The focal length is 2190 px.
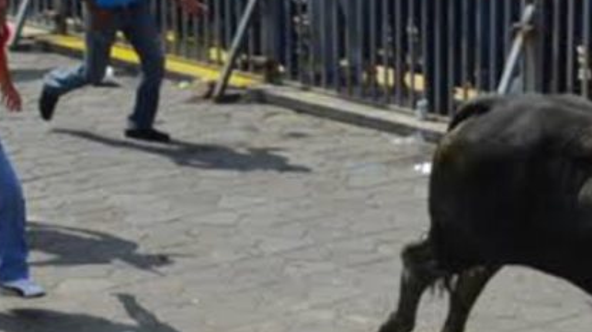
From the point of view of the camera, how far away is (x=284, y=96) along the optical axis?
15.2 meters

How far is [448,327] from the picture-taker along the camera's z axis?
9458 millimetres

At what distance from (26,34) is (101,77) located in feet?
11.3

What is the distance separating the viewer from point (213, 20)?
52.5 feet

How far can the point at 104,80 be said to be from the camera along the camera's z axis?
619 inches

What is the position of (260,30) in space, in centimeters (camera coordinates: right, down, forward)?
(-25, -96, 1561)

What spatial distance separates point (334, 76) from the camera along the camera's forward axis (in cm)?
1510

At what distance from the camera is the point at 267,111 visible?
15096mm

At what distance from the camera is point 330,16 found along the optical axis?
1501cm

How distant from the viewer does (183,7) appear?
1475 cm

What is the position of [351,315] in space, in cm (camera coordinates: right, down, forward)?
(26, 71, 1043)

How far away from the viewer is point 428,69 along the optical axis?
14.3 metres

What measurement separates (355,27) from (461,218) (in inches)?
235

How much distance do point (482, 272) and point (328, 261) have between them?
82.2 inches

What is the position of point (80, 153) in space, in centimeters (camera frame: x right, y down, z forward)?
(-135, -8, 1386)

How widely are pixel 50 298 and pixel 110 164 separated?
112 inches

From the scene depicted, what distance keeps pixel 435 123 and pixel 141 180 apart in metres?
2.11

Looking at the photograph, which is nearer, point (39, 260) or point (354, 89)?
point (39, 260)

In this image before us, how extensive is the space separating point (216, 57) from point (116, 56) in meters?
0.89
